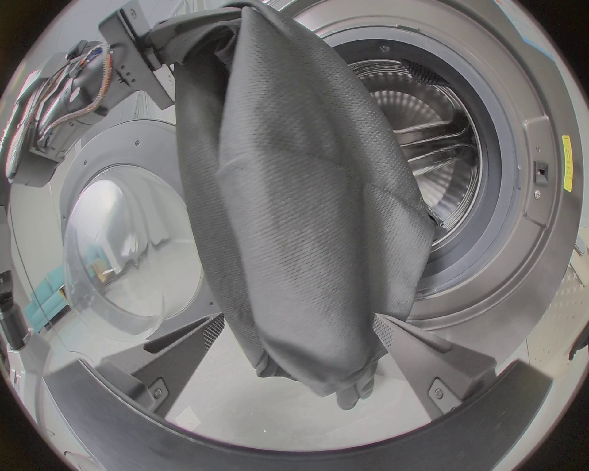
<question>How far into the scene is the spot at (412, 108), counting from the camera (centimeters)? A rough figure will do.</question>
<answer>26 centimeters</answer>
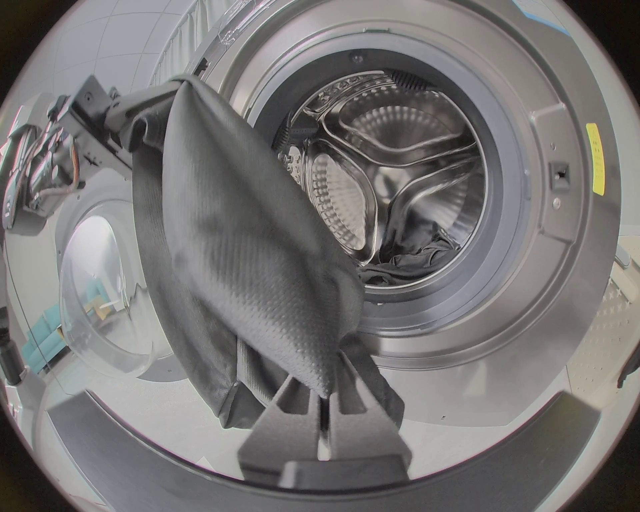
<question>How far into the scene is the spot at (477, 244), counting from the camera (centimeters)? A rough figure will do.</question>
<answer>14 centimeters</answer>
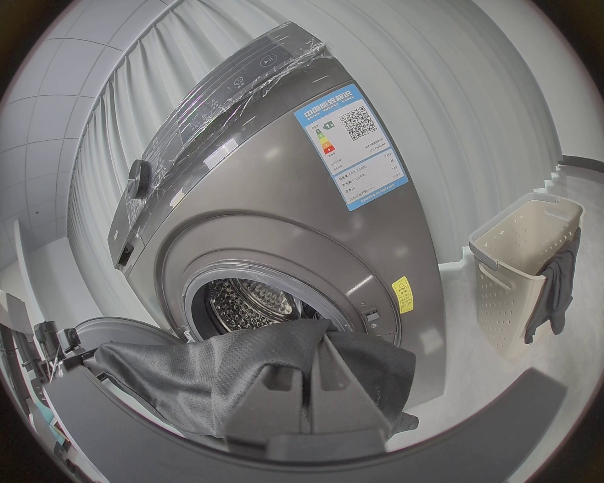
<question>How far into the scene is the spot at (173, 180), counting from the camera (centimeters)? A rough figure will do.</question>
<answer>16 centimeters</answer>
